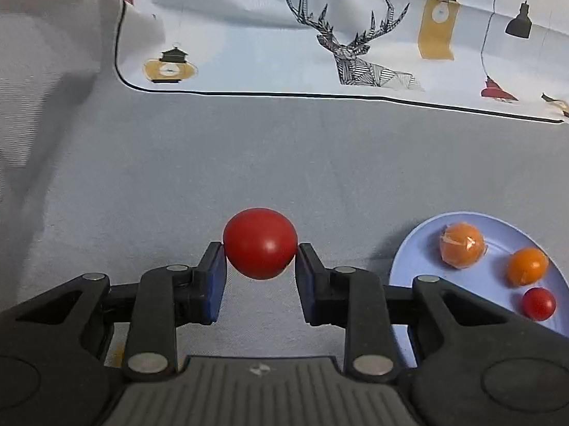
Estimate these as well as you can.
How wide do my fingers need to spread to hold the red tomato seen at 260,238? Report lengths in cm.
I'd say 2.9 cm.
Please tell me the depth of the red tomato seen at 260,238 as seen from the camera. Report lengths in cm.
It's roughly 14.2 cm from the lens.
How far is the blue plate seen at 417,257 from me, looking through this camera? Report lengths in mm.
The depth is 290 mm.
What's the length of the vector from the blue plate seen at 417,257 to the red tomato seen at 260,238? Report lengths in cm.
My estimate is 20.2 cm.
